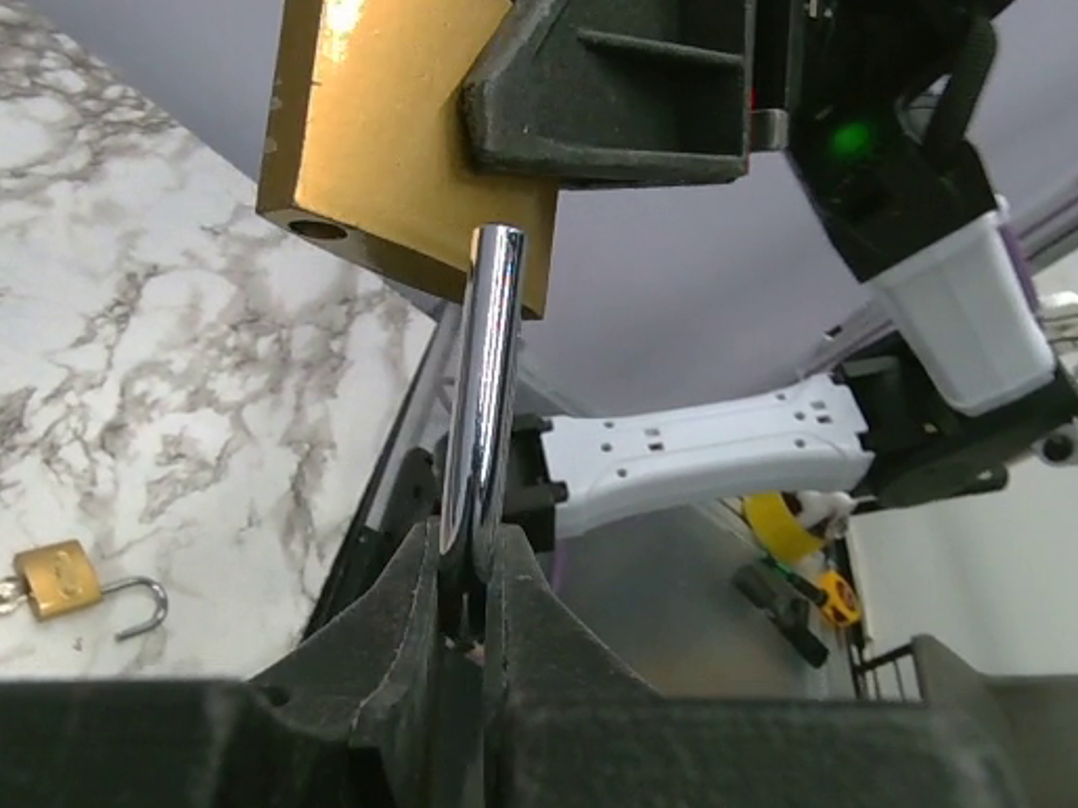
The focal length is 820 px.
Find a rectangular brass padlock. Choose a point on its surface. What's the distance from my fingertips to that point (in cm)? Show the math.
Where the fingertips would meet: pixel (470, 544), depth ≈ 14.9 cm
Rectangular brass padlock: pixel (61, 578), depth ≈ 41.6 cm
Ahead = object depth − fingertip depth = 41.6 − 14.9 = 26.7 cm
Right of the fingertips ≈ -22.1 cm
Down from the fingertips ≈ 5.2 cm
Distance = √(ahead² + right² + down²) = √(26.7² + (-22.1)² + 5.2²) = 35.0 cm
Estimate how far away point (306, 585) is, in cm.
52.2
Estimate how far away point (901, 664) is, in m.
2.076
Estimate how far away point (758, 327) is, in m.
0.758
